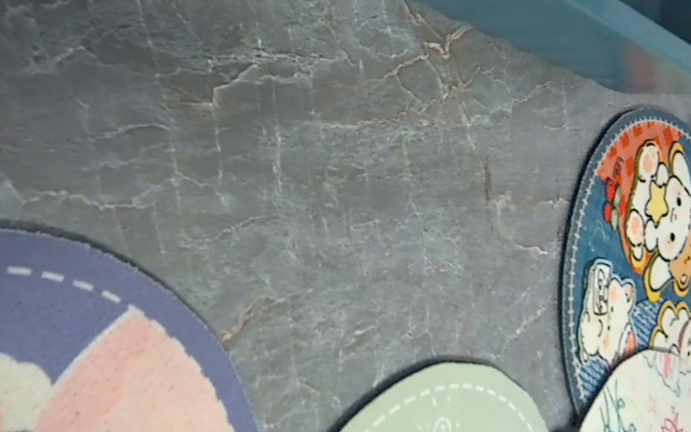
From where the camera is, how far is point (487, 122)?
251 mm

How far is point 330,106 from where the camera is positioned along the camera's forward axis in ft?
0.641

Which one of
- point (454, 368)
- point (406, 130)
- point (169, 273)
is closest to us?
point (169, 273)

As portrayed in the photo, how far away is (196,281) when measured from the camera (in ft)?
0.552

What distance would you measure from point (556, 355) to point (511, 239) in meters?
0.062

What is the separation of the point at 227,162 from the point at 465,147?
10.9 centimetres

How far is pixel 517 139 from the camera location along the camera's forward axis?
26.6 cm

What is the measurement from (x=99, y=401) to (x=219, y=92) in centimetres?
8.4

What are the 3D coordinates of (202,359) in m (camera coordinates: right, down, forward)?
(-0.041, 0.037, 0.168)

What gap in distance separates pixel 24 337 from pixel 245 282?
0.208ft

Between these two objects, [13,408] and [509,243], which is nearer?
[13,408]

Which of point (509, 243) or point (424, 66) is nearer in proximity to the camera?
point (424, 66)

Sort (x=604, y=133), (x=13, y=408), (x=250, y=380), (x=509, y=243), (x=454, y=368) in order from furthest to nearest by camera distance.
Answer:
(x=604, y=133) → (x=509, y=243) → (x=454, y=368) → (x=250, y=380) → (x=13, y=408)

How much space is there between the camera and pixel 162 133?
0.515 ft

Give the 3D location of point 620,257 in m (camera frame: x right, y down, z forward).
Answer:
(0.137, 0.017, 0.325)

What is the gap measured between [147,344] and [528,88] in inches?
7.65

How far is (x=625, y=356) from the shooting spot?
0.334 m

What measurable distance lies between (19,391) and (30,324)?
0.014m

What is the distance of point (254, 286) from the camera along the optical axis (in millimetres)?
181

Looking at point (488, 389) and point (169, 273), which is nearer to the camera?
point (169, 273)

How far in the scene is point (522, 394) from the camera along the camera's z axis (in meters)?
0.274

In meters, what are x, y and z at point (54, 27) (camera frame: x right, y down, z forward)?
(-0.073, -0.044, 0.135)

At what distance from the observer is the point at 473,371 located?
251mm
